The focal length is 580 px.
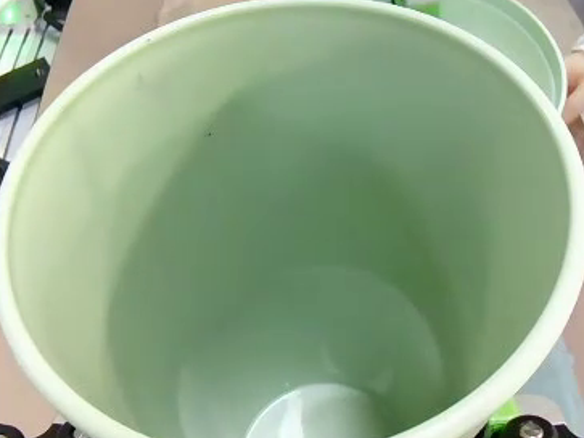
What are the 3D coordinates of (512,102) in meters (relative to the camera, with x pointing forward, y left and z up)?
(0.095, -0.038, 0.020)

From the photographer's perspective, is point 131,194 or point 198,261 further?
point 198,261

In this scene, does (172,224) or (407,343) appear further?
(407,343)

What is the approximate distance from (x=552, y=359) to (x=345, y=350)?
1.081ft

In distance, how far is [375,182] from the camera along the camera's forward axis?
5.36 inches

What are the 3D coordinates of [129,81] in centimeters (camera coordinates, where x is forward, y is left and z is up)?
(10.9, 3.2, 2.7)

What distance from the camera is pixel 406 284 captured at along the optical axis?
15.1 cm

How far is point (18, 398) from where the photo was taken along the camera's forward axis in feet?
1.309

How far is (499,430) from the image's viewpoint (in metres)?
0.101

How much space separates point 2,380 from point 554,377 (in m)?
0.433

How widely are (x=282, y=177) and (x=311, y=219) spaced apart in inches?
0.60

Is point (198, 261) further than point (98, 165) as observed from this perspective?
Yes

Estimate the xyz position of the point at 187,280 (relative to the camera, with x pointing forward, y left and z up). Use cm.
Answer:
(14.4, 2.6, -1.6)

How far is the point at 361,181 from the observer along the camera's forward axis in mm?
137

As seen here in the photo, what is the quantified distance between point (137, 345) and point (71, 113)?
0.055 meters

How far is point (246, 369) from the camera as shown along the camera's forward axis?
0.556 ft

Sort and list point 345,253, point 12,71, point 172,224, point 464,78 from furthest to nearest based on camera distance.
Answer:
point 12,71 > point 345,253 > point 172,224 > point 464,78

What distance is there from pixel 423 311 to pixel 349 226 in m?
0.031

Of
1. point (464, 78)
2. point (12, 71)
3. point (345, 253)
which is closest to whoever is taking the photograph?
point (464, 78)

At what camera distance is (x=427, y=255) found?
0.139m

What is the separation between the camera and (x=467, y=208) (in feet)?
0.390

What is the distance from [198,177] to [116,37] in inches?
21.30

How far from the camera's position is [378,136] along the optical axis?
12.7 centimetres
